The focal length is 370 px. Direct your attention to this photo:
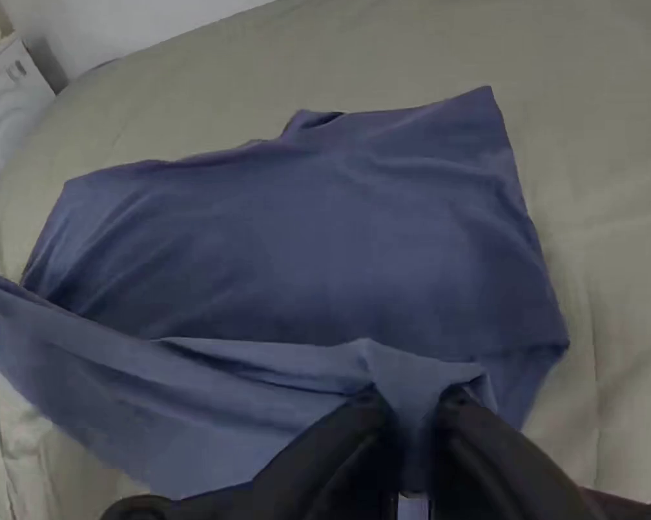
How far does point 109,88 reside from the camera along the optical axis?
827 mm

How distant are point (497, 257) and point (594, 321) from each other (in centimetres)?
7.5

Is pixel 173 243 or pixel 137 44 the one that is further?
pixel 137 44

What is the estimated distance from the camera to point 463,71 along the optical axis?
34.7 centimetres

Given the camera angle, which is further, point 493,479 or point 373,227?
point 373,227

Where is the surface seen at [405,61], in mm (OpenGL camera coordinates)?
(89, 241, -394)

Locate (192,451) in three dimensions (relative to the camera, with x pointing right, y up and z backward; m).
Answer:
(-0.090, -0.120, -0.210)

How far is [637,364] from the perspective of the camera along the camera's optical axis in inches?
6.16

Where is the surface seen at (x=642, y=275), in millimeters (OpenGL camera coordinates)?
(202, -16, -176)

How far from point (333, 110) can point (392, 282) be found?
0.234 meters

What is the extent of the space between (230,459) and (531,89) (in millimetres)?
401

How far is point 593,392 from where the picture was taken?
0.162 meters

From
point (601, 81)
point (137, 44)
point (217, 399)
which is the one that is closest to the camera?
point (217, 399)

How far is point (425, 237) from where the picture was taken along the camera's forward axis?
241 millimetres

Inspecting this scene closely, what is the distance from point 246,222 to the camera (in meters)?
0.293

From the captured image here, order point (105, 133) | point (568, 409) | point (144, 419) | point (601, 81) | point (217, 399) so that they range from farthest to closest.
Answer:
point (105, 133) > point (601, 81) > point (144, 419) > point (217, 399) > point (568, 409)

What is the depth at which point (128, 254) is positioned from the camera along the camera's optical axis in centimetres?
32.4

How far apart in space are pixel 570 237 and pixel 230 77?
535mm

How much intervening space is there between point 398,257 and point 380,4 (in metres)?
0.543

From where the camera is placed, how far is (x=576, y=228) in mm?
211

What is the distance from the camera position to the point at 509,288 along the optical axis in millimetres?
204

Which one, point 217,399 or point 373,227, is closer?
point 217,399

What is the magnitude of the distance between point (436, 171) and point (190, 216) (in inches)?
8.42
